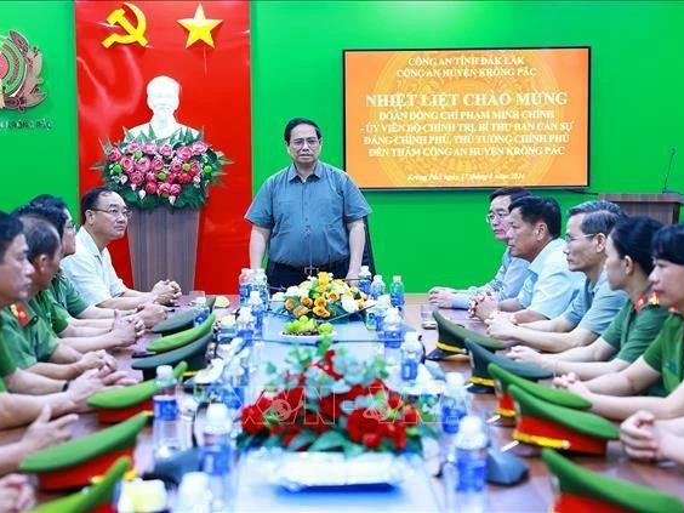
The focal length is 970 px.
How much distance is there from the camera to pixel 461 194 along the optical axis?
23.4 ft

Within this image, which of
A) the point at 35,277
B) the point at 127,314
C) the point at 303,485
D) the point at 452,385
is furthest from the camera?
the point at 127,314

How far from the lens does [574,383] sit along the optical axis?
2570 millimetres

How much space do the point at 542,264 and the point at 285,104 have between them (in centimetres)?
325

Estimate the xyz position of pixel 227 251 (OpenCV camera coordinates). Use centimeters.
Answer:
(-85, -4, 715)

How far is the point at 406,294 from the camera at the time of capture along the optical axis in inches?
284

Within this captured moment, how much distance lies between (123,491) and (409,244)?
220 inches

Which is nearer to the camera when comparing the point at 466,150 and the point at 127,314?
the point at 127,314

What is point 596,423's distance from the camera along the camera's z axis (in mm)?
2112

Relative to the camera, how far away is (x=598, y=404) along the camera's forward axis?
2.42m

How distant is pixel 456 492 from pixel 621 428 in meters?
0.53

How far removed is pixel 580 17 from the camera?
7.03m

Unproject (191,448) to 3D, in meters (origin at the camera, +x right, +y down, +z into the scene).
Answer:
(-0.32, 0.41, 2.06)

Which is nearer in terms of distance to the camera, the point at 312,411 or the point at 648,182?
the point at 312,411

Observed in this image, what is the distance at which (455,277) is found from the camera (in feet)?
23.8

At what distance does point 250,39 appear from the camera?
7.03m

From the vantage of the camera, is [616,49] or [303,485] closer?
[303,485]

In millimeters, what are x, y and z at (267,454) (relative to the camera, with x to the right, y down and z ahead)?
(-153, 407, 1994)

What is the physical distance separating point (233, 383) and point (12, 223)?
0.72 meters

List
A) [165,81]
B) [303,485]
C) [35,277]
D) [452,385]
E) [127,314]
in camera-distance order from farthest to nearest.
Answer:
1. [165,81]
2. [127,314]
3. [35,277]
4. [452,385]
5. [303,485]

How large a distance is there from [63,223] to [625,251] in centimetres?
211

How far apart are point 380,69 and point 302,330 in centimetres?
384

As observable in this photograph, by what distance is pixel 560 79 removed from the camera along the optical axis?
22.9 ft
